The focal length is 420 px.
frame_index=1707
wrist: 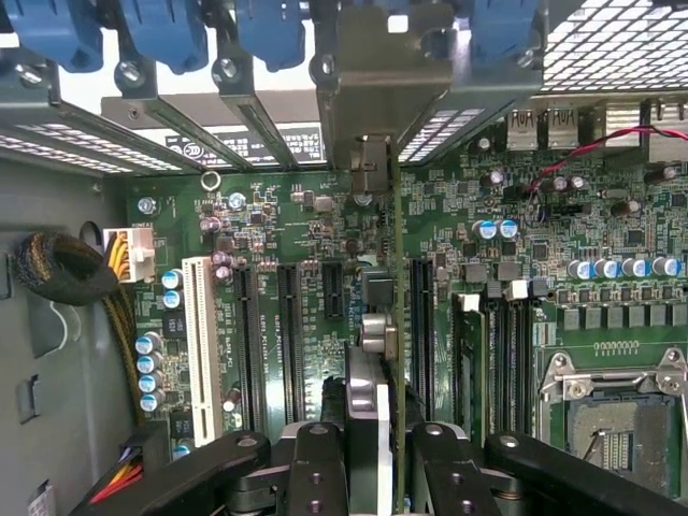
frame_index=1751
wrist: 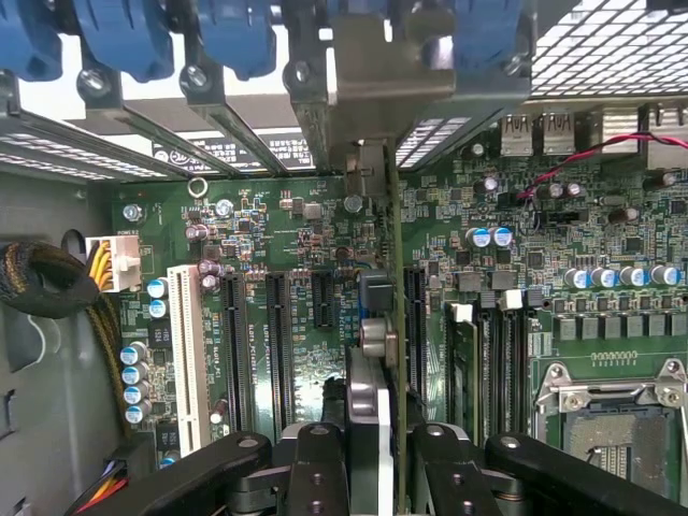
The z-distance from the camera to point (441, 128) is 10.7 cm.
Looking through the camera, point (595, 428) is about 19.8 cm away.
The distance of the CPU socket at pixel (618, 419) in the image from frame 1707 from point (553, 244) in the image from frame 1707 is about 9.2 cm.
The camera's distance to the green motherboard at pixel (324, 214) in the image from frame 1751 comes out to 19.2 cm.
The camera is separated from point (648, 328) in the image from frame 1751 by 19.4 cm.
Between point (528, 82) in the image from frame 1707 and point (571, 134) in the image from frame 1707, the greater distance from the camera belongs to point (571, 134) in the image from frame 1707.
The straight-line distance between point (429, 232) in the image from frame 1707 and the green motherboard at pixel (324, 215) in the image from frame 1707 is 5.0 cm.
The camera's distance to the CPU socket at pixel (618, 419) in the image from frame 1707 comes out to 20.4 cm.
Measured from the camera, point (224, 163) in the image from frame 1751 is 16.1 cm away.
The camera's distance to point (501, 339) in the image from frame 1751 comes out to 19.4 cm.
